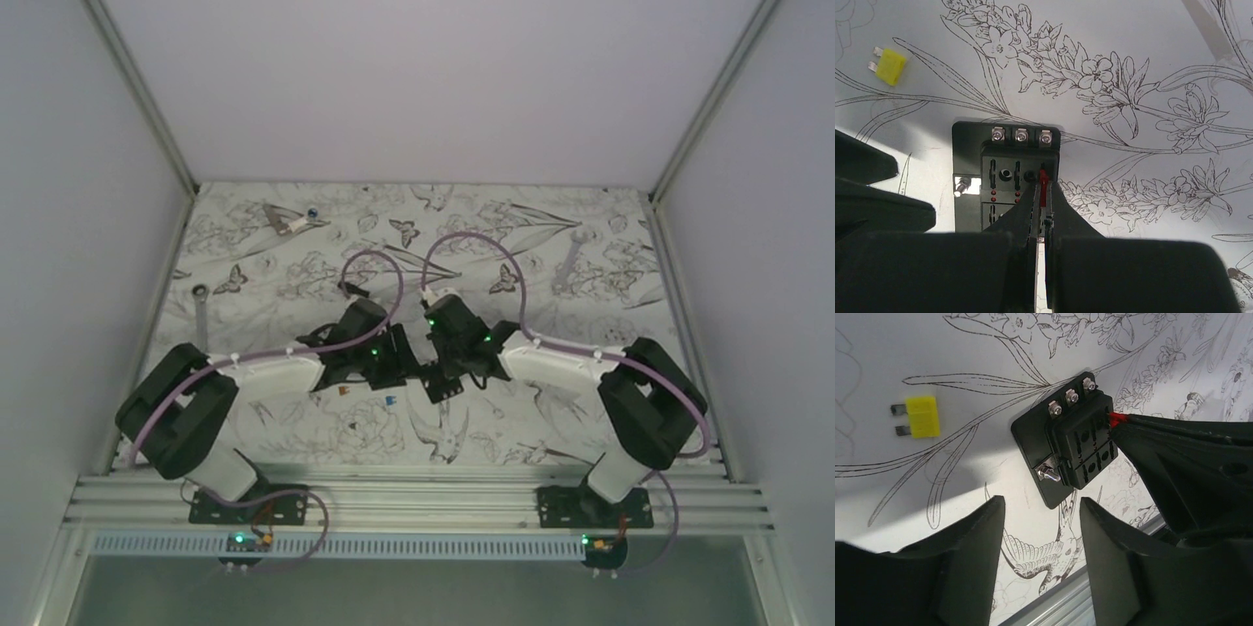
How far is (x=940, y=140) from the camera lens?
171 millimetres

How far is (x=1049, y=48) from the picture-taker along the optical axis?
15.6cm

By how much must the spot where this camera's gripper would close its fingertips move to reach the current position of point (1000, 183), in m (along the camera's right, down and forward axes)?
(-0.023, -0.002, 0.010)

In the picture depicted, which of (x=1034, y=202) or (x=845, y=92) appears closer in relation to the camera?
(x=1034, y=202)

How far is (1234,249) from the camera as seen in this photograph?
0.646 feet

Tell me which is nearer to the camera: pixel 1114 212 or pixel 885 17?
pixel 885 17

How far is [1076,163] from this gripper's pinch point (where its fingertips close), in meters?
0.041

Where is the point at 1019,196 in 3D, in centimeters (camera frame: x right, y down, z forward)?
(-1.7, 2.4, 16.1)

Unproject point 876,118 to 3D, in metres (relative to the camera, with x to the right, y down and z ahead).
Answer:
(-0.112, -0.026, 0.167)

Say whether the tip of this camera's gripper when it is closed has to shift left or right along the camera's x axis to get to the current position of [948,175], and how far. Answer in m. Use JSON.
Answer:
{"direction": "left", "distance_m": 0.062}

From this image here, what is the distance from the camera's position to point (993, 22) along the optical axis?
0.498ft

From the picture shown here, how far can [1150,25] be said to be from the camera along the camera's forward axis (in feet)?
0.502

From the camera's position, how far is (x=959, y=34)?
15.4 centimetres

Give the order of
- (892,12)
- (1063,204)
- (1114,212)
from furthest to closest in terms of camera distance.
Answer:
(1114,212) > (892,12) > (1063,204)

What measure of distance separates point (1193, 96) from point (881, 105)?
0.666ft

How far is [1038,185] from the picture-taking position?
13.5cm

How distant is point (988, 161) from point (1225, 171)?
0.535 feet

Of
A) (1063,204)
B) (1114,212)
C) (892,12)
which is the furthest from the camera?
(1114,212)

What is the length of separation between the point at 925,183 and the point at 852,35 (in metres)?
0.101

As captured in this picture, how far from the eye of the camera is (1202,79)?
0.531ft

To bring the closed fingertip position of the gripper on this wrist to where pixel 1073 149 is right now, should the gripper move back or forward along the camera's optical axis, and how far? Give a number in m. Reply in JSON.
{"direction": "forward", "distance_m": 0.025}

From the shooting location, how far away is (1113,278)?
31 mm

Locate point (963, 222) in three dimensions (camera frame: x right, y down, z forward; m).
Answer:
(-0.059, 0.047, 0.184)

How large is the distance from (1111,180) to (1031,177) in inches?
2.35

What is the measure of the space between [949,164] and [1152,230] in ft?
0.512

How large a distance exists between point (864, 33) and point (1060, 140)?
0.136 meters

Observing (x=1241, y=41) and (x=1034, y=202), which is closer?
(x=1034, y=202)
